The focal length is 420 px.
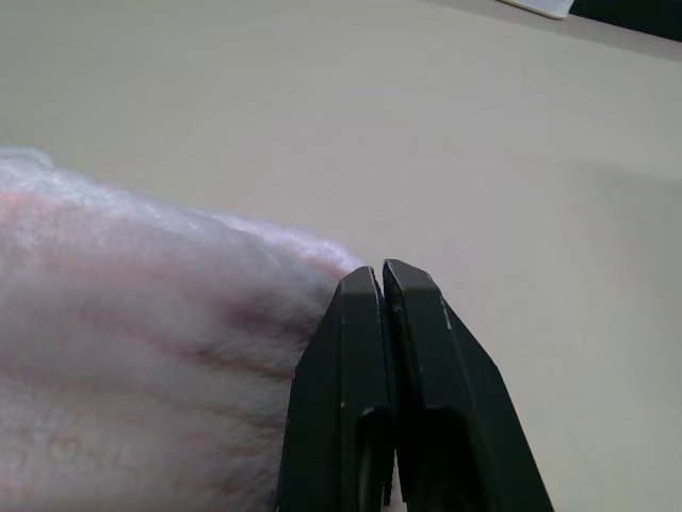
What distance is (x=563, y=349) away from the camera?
0.131m

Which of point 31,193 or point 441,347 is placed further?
point 31,193

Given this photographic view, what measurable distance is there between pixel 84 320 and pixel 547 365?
0.122 meters

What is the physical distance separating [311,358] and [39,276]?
5.9 cm

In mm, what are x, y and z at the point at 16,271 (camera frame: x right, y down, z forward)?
(-64, 3, 84)

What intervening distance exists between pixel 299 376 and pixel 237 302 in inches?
1.22

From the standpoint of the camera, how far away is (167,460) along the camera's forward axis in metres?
0.072

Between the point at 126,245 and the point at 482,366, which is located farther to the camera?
the point at 126,245

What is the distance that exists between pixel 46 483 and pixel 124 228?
1.92 inches

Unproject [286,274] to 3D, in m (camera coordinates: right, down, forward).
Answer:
(-0.011, 0.004, 0.096)

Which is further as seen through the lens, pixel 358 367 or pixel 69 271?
pixel 69 271

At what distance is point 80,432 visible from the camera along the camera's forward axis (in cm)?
7.2

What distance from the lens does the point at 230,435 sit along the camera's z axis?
76 millimetres

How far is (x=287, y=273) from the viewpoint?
96 mm

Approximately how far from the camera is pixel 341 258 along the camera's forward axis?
0.345 ft

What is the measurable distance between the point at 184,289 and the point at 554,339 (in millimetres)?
112

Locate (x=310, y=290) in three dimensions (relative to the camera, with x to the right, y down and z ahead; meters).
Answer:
(-0.006, 0.008, 0.096)

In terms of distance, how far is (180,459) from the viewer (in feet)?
0.237

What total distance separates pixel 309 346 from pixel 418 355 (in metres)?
0.018

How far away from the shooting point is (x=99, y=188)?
0.099 m

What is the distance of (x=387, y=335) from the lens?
75mm
